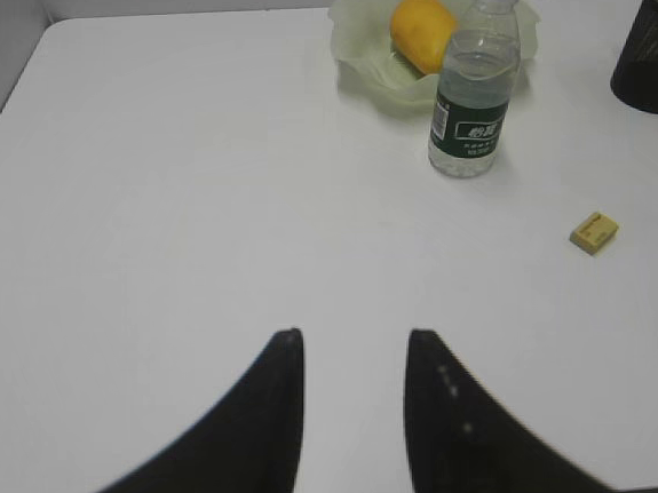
Depth-wise, of point (221, 471) and point (98, 462), the nearer is point (221, 471).
The distance from the camera to point (624, 402) is 0.359 m.
Along the camera's viewing axis, point (467, 211) is 0.463 m out.
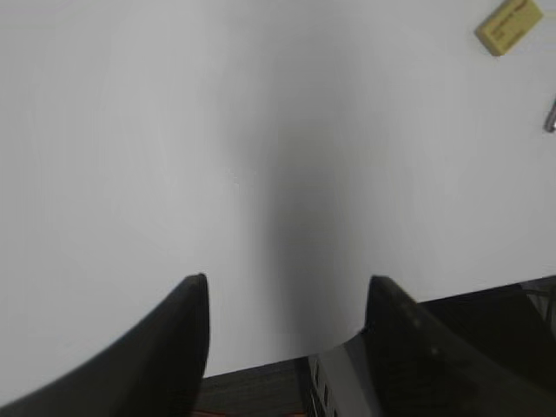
Depth-wise, of point (273, 213) and point (512, 398), the nearer is point (512, 398).
The distance from the camera to point (541, 280) is 0.314 m.
Along the camera's viewing axis, point (301, 160) is 0.277 m out.
